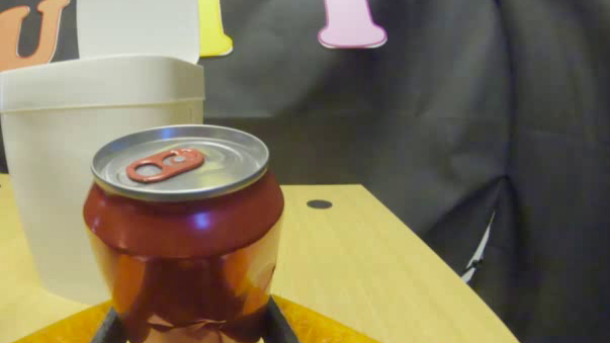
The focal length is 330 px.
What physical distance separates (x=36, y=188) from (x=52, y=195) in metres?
0.021

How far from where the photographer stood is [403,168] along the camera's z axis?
0.803 m

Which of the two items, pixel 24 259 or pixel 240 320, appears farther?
pixel 24 259

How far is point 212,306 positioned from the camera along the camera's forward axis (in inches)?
3.49

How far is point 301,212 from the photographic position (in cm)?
64.1

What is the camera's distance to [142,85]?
23.7 cm

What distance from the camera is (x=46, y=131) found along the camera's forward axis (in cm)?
22.5

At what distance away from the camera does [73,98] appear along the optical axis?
220 millimetres

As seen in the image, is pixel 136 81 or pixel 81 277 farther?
pixel 81 277

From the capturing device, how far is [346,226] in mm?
594

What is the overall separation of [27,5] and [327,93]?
992 mm

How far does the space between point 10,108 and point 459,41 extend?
3.003ft

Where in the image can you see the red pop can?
(184, 261)

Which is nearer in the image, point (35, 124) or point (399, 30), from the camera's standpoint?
point (35, 124)

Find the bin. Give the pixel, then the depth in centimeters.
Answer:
[68, 190], 24.8 centimeters

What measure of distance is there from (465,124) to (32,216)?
901 millimetres

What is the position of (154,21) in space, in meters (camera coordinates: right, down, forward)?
(-0.194, -0.240, 0.369)

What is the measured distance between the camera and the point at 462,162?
31.12 inches

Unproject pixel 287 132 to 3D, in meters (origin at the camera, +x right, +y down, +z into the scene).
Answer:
(-0.039, -0.106, 0.771)
